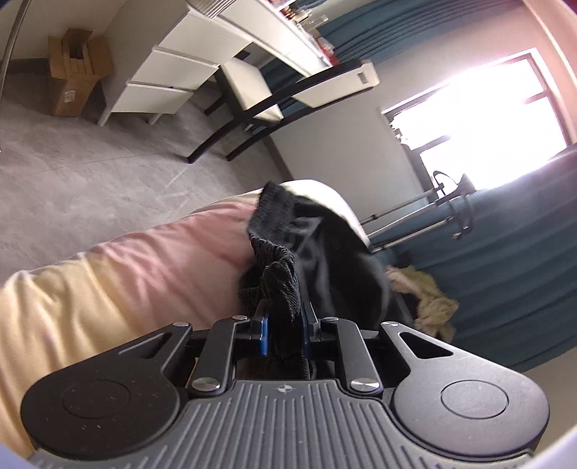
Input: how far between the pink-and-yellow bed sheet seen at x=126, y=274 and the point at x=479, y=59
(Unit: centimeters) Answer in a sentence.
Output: The vector from the pink-and-yellow bed sheet seen at x=126, y=274 to the point at x=479, y=59 has a length of 210.1 centimeters.
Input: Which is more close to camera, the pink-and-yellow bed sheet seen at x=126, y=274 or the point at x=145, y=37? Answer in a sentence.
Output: Looking at the pink-and-yellow bed sheet seen at x=126, y=274 and the point at x=145, y=37, the camera sits closer to the pink-and-yellow bed sheet seen at x=126, y=274.
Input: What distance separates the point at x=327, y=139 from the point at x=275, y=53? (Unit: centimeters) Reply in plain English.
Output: Straight-line distance, the point at x=327, y=139 to the point at x=275, y=53: 86.9 centimeters.
